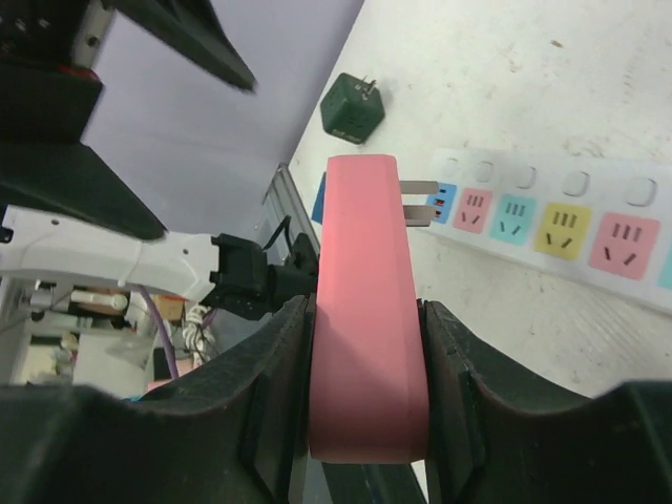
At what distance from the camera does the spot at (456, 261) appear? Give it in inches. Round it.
16 in

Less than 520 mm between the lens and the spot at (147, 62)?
no

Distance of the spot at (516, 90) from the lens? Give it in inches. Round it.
15 in

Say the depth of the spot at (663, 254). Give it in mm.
224 mm

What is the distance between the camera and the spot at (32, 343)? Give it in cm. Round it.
320 cm

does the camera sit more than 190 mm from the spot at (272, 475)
no

